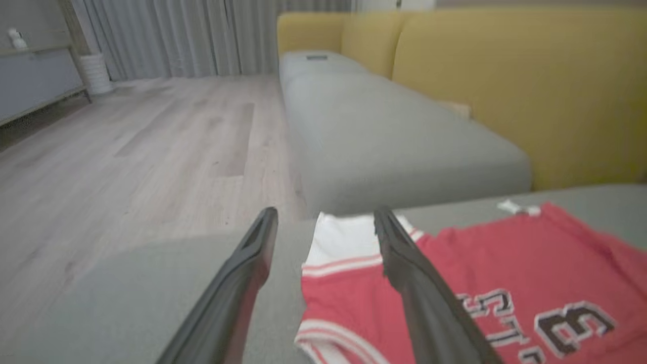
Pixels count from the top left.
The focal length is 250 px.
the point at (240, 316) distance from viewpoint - 0.065 metres
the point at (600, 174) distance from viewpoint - 0.568 metres
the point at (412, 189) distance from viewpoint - 0.553 metres
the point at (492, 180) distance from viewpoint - 0.593 metres
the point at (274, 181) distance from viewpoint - 1.129 metres
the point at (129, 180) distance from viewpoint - 1.124 metres
